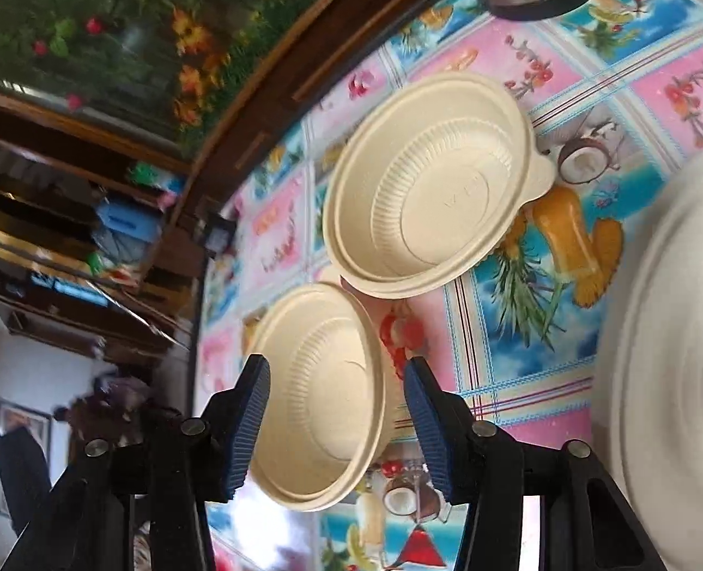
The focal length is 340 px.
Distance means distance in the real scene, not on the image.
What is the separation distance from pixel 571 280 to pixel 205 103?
1276 millimetres

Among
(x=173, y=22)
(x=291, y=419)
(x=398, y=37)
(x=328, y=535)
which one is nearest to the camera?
(x=328, y=535)

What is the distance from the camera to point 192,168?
1.25 meters

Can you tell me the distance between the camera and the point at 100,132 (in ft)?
3.18

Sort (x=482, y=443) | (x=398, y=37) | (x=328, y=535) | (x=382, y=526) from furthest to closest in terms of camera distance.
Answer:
(x=398, y=37), (x=328, y=535), (x=382, y=526), (x=482, y=443)

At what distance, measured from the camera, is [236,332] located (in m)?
0.39

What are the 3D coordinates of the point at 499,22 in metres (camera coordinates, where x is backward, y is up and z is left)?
(-0.204, 0.227, -0.132)

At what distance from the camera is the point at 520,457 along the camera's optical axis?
0.216 ft

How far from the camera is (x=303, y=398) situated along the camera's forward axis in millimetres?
258

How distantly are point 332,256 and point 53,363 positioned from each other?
5.35m

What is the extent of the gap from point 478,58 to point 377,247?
0.601 ft

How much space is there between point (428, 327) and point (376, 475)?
0.327ft

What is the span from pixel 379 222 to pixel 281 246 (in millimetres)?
163

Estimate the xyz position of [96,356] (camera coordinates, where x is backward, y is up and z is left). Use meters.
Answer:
(-3.621, -1.004, 3.542)

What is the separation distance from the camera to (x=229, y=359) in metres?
0.39

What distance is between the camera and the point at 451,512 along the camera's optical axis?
0.14m

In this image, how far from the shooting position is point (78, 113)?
890mm

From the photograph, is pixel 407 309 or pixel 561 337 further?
pixel 407 309

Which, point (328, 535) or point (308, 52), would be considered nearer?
point (328, 535)

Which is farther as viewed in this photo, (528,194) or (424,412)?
(528,194)

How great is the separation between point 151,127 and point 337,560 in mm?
1480

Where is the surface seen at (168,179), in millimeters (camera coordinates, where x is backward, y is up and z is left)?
(-1238, 457, 779)

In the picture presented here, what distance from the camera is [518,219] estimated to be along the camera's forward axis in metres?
0.17
